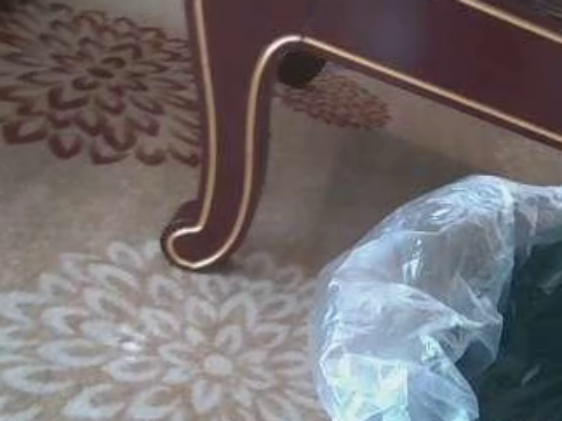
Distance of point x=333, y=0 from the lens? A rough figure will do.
about 26 inches
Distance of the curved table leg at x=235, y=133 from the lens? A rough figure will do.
about 29 inches
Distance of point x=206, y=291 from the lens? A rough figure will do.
about 32 inches
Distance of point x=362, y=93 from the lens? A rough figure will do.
about 60 inches
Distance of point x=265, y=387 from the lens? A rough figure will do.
about 28 inches
